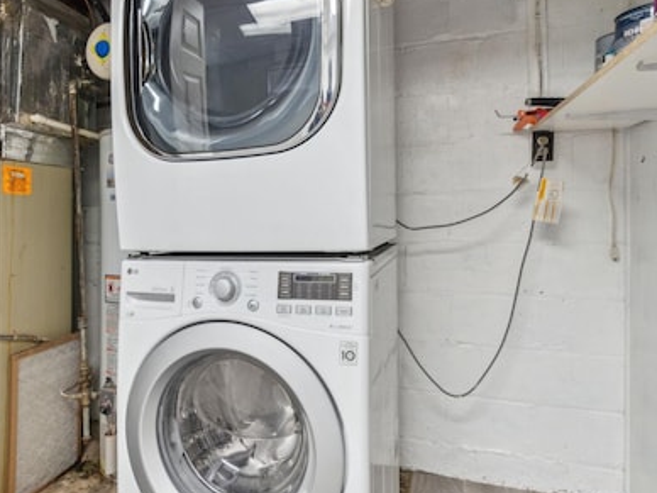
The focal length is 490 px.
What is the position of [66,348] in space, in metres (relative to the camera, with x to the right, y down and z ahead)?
(-1.09, 0.42, 1.89)

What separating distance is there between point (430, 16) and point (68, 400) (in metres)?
2.15

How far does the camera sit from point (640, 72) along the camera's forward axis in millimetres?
1221

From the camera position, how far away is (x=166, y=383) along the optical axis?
117 cm

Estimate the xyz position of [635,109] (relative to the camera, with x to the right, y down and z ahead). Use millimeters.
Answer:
(876, -401, 1586)

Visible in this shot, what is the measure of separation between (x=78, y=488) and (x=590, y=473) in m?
1.91

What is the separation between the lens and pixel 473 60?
1.98 m

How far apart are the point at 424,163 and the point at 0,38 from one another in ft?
5.52

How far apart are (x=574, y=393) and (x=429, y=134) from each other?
1.10 meters

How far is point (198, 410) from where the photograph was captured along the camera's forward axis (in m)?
1.30

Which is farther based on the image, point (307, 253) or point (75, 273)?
point (75, 273)

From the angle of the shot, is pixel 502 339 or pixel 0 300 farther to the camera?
pixel 502 339

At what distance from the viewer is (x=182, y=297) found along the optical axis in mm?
1158

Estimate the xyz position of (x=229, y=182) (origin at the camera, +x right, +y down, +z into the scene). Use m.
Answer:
(-0.24, -0.16, 1.15)

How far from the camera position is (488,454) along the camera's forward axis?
2.01 metres

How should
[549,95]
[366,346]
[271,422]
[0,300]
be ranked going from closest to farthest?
[366,346] < [271,422] < [0,300] < [549,95]

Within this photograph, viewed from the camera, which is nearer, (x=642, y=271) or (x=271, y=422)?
(x=271, y=422)

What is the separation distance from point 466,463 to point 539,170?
1.16 meters

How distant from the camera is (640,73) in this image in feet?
4.05

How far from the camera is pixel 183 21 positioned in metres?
1.25

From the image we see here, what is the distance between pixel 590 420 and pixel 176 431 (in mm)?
1504

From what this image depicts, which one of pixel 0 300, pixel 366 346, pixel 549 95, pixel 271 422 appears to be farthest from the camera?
pixel 549 95

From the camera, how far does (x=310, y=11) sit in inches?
45.0
